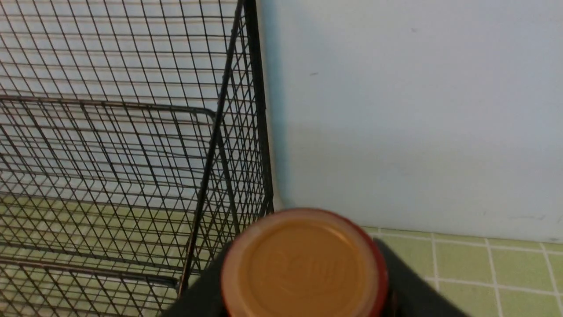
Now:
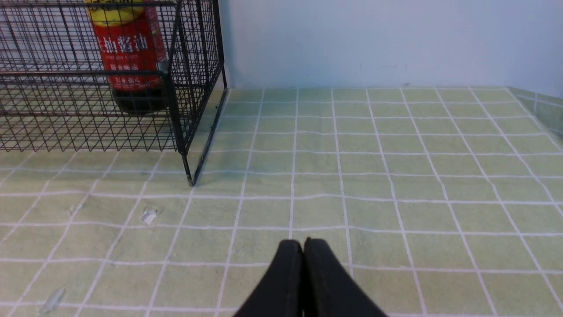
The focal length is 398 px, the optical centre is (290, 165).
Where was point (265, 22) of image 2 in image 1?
[340, 156]
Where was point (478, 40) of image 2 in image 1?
out of view
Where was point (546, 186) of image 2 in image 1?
out of view
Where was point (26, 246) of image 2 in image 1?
out of view
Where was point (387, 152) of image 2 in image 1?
out of view
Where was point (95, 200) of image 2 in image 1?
out of view
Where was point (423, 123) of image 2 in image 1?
out of view
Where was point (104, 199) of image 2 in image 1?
out of view
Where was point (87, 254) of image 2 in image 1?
out of view
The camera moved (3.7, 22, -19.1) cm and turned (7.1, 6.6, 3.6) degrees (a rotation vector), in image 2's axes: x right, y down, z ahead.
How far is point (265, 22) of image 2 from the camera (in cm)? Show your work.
Match in image 1: (340, 156)
Lens distortion: small
Corrected for the turn = (340, 156) rotated by (-7.1, -6.6, -3.6) degrees = (295, 204)
Disparity in y = 204 - 22 = 182 px
Pixels from centre = 204 - 165 = 39 px
Depth = (focal length * move down - pixels from centre * move ahead) / disparity = (398 * 22 - 39 * (-19.1)) / 182 = (8756 - (-744.9)) / 182 = 9500.9 / 182 = 52.2 cm
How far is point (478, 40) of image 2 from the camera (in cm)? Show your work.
Match in image 1: out of view, so can't triangulate
Estimated depth ~ 52.7 cm
